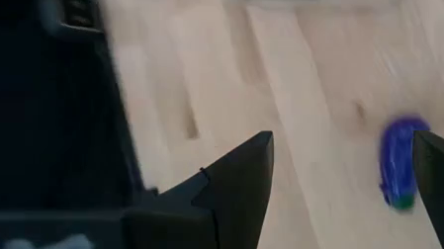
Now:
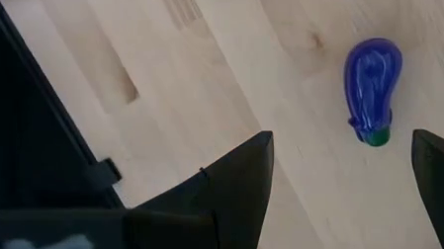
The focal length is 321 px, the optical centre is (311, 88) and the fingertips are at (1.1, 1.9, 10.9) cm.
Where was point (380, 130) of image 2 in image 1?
[406, 196]
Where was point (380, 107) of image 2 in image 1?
[408, 175]
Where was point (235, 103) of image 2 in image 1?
[280, 153]
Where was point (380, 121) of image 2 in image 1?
[407, 188]
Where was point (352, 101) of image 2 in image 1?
[384, 167]
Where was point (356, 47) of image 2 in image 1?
[393, 121]
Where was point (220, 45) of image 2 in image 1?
[276, 104]
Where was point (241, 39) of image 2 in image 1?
[297, 101]
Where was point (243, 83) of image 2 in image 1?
[290, 138]
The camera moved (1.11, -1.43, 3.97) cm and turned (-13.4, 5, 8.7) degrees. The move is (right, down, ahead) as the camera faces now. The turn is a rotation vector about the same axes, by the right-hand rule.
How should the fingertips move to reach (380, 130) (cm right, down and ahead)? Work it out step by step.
Same point in image 1: (406, 196)
Lens distortion: small
Corrected for the turn = (406, 196) rotated by (13.4, -5, -8.7) degrees = (381, 104)
Parallax in y = 104 - 130 = -26 px
Pixels from centre = 104 - 88 = 16 px
Depth = (focal length * move down - pixels from centre * move ahead) / parallax = (321 * (-1.43) - 16 * 3.97) / (-26) = (-459.03 - 63.52) / (-26) = -522.55 / (-26) = 20.1 cm
Right of the camera = (x - centre x) * depth / focal length = (380 - 311) * 20.1 / 321 = 4.3 cm
Down from the camera = (y - centre y) * depth / focal length = (130 - 88) * 20.1 / 321 = 2.6 cm
From the fingertips = (right, down, depth) - fingertips = (4.3, 2.6, 20.1) - (1.1, 1.9, 10.9) = (3.2, 0.7, 9.2) cm
Between the fingers? no
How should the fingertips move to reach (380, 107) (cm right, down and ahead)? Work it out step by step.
Same point in image 1: (408, 175)
Lens distortion: small
Corrected for the turn = (408, 175) rotated by (13.4, -5, -8.7) degrees = (382, 84)
Parallax in y = 84 - 107 = -23 px
Pixels from centre = 84 - 88 = -4 px
Depth = (focal length * move down - pixels from centre * move ahead) / parallax = (321 * (-1.43) - (-4) * 3.97) / (-23) = (-459.03 - (-15.88)) / (-23) = -443.15 / (-23) = 19.3 cm
Right of the camera = (x - centre x) * depth / focal length = (380 - 311) * 19.3 / 321 = 4.1 cm
Down from the camera = (y - centre y) * depth / focal length = (107 - 88) * 19.3 / 321 = 1.1 cm
From the fingertips = (right, down, depth) - fingertips = (4.1, 1.1, 19.3) - (1.1, 1.9, 10.9) = (3.0, -0.8, 8.4) cm
Between the fingers? no
